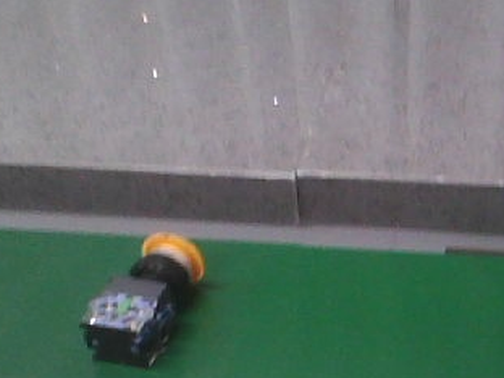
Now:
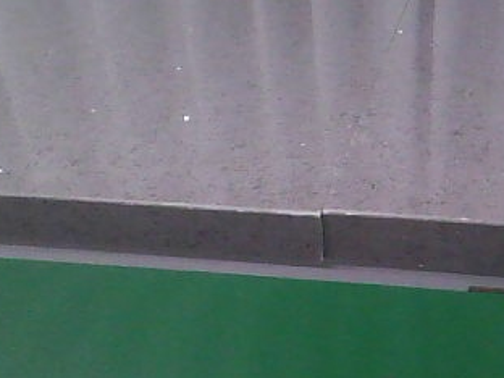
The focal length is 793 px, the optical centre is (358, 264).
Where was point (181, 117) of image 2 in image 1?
[150, 72]
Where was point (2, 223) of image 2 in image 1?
out of view
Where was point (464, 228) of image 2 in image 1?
[441, 188]
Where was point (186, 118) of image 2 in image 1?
[155, 74]
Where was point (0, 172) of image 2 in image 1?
out of view
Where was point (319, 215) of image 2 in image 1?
[293, 177]
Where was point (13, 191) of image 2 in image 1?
out of view
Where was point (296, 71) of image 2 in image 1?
[268, 20]
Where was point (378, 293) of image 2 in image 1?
[355, 257]
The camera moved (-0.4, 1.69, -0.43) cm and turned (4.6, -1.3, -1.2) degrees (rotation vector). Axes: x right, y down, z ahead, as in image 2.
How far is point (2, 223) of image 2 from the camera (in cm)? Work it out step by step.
Same point in image 1: out of view, so can't triangulate
Depth by eye ≈ 57.6 cm
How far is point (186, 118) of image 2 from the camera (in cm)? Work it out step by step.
Same point in image 1: (155, 74)
Lens distortion: small
With the camera's turn undone = (155, 74) rotated by (-4.6, 1.3, 1.2) degrees = (180, 137)
Disparity in y = 137 − 118 = 19 px
Pixels from centre = 137 − 264 = -127 px
Depth = (focal length × move down − pixels from centre × move ahead) / disparity = (793 × 1.69 − (-127) × (-0.43)) / 19 = (1340.17 − 54.61) / 19 = 1285.56 / 19 = 67.7 cm
